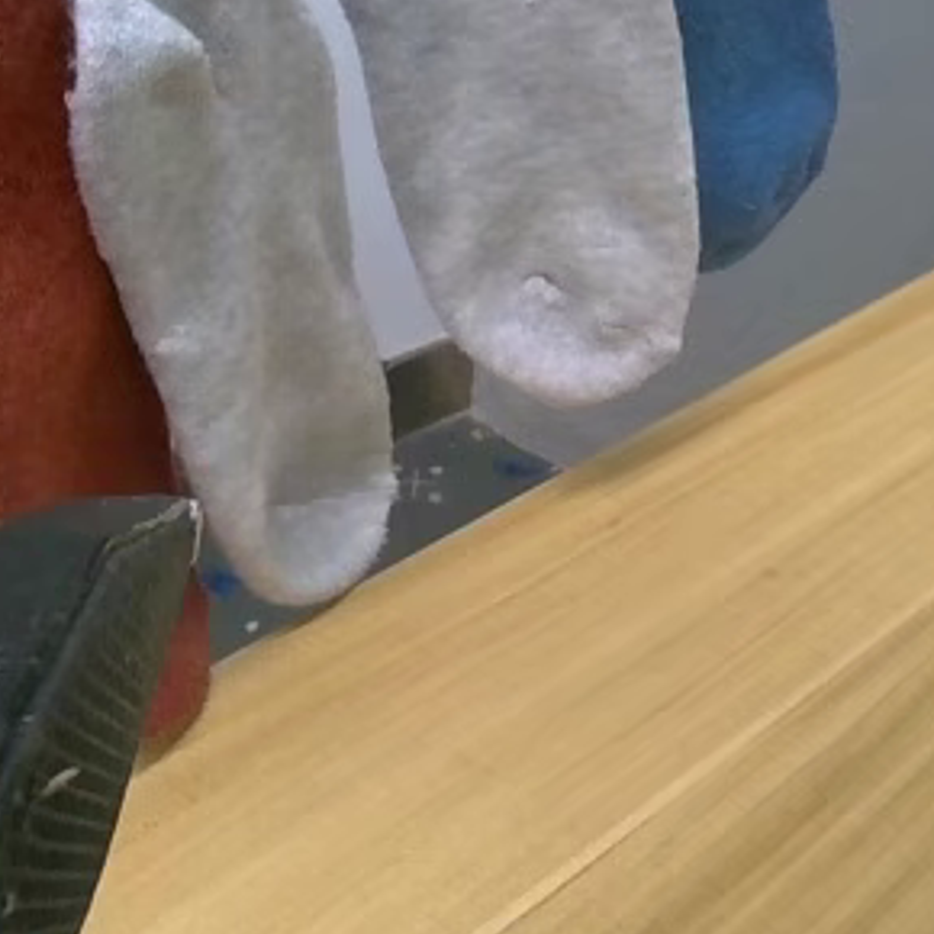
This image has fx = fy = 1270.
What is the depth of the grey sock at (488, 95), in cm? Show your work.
Actual size ≈ 7.4 cm
Endpoints: (372, 101), (684, 85)
Apparent size = √((684 − 372)² + (101 − 85)²) = 312 px
Distance from the camera = focal length × actual size / apparent size = 1270 × 7.4 / 312 = 30.1 cm
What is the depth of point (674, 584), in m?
0.351
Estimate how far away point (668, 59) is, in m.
0.292
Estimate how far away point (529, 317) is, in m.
0.328
